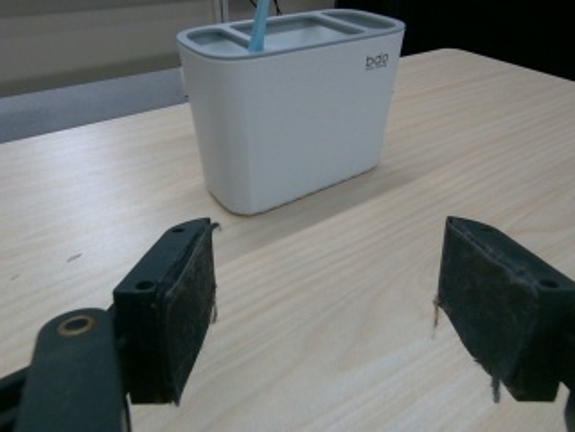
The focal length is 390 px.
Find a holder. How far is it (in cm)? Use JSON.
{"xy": [295, 108], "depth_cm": 24.2}
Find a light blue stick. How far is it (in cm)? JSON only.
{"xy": [261, 26], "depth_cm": 21.0}
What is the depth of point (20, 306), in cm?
21.2
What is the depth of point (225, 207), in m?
0.29
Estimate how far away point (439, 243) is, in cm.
25.9
